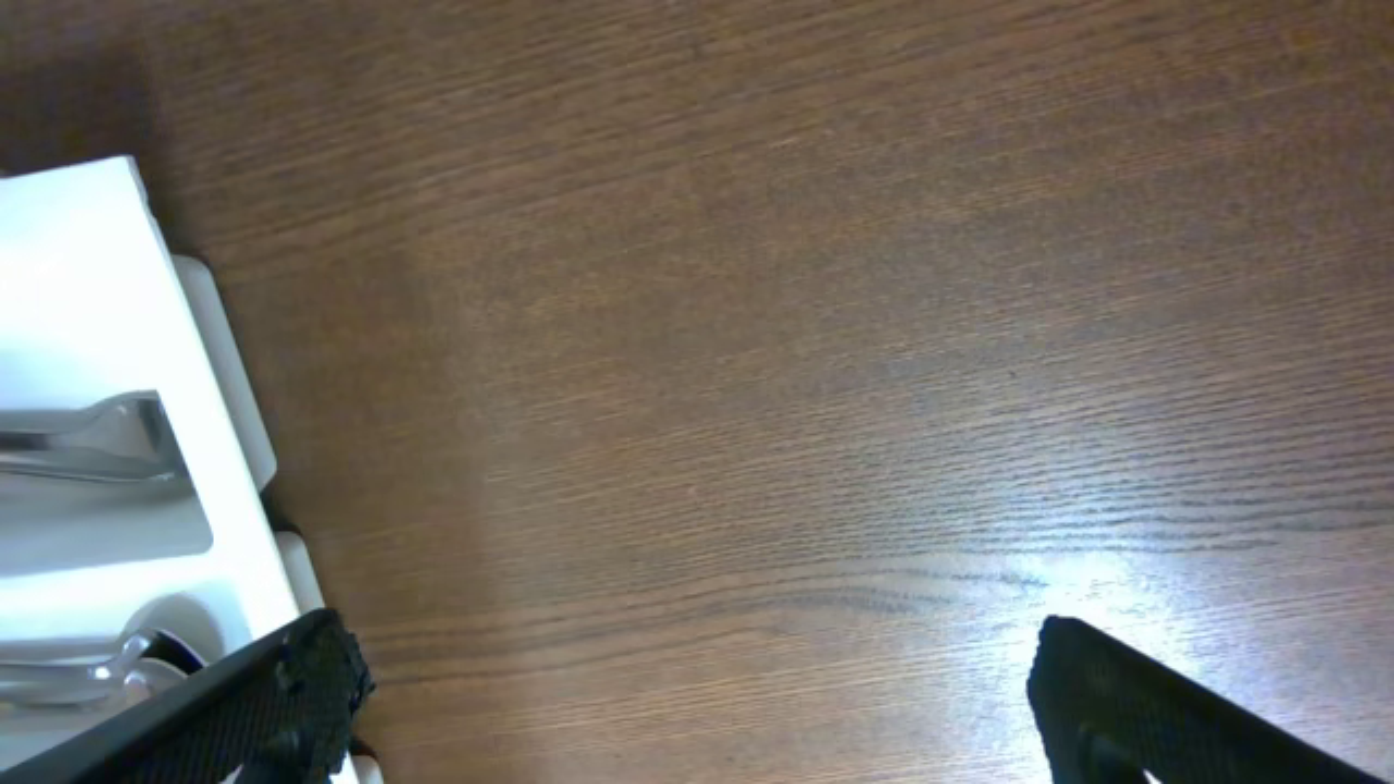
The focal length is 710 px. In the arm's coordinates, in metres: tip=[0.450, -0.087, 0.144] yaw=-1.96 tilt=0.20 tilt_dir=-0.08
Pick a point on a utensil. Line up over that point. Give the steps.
Utensil: pixel (103, 443)
Where the gripper would land: (720, 386)
Error right in the picture ≈ -0.227 m
Error up in the picture ≈ -0.026 m
Picture right, in the arm's axes = (cos(yaw), sin(yaw)) = (cos(-1.96), sin(-1.96)) = (-0.379, -0.925)
Picture up, in the arm's axes = (-sin(yaw), cos(yaw)) = (0.925, -0.379)
Move = error right × picture right + error up × picture up = -0.227 × (-0.379, -0.925) + (-0.026) × (0.925, -0.379) = (0.062, 0.220) m
Target = tip + move = (0.450, -0.087) + (0.062, 0.220) = (0.512, 0.133) m
Distance to move = √(0.062² + 0.220²) = 0.229 m
Lined up before the move (within 0.02 m)? 0.229 ≥ 0.02, so no
